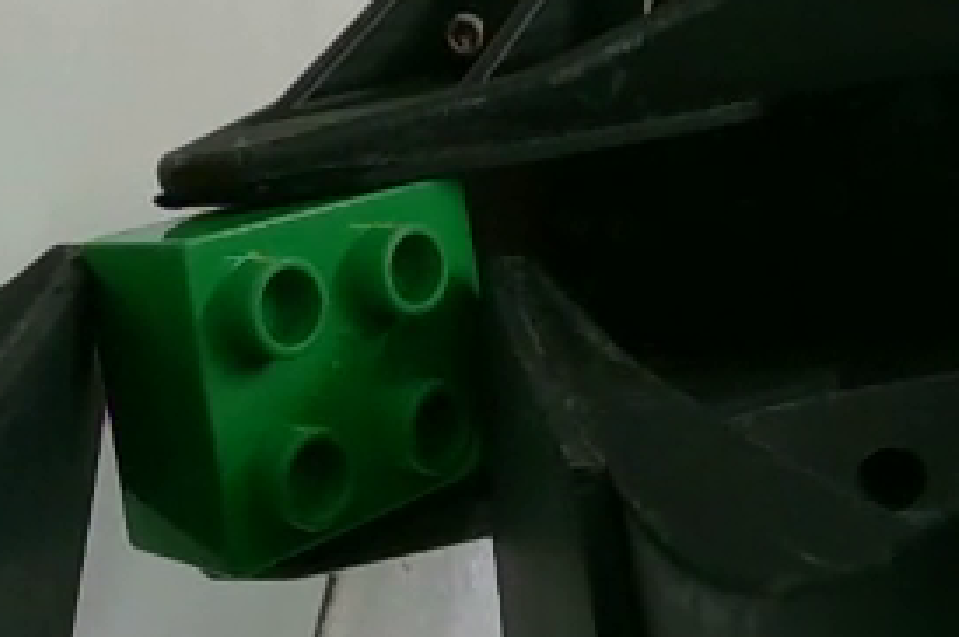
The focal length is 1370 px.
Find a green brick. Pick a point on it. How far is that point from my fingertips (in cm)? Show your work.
Where the fingertips would meet: pixel (287, 278), depth ≈ 14.9 cm
Green brick: pixel (288, 372), depth ≈ 13.0 cm
Forward = object depth − fingertip depth = 13.0 − 14.9 = -1.9 cm
Right of the fingertips ≈ 0.1 cm
Down from the fingertips ≈ 0.7 cm
Total distance = √(forward² + right² + down²) = √((-1.9)² + 0.1² + 0.7²) = 2.0 cm
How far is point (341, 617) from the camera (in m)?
0.548
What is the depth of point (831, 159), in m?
0.186
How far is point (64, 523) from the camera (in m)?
0.128
